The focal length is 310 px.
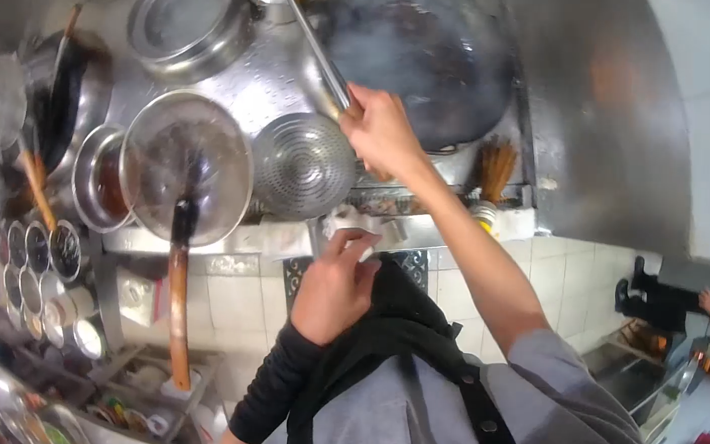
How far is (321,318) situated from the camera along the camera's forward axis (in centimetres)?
33.1

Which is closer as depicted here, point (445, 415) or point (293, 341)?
point (445, 415)

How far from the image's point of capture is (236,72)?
0.728 m

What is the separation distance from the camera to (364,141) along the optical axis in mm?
348

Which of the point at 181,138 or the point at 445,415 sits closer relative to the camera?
the point at 445,415

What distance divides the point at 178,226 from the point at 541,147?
925 millimetres

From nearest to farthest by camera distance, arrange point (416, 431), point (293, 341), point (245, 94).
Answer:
point (416, 431) < point (293, 341) < point (245, 94)

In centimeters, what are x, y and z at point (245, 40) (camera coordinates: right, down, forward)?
(-28.6, -45.8, 66.0)

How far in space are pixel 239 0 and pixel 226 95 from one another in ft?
0.862

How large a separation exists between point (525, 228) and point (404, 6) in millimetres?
667

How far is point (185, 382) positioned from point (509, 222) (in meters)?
0.894

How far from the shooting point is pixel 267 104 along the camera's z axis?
75.0 cm

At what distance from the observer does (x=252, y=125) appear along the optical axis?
2.477 feet

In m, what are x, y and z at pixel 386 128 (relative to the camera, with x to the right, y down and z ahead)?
(0.036, -0.107, 0.345)

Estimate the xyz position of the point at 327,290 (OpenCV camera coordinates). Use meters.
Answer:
(-0.031, 0.075, 0.336)

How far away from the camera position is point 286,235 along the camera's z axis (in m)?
0.708

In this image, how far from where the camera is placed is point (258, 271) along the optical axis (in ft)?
5.067

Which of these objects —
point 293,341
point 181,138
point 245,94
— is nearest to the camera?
point 293,341

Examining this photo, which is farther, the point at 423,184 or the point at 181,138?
the point at 181,138

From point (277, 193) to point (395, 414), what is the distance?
0.582 meters

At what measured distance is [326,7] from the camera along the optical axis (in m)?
0.593

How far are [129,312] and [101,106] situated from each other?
995 mm

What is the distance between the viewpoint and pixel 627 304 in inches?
67.09
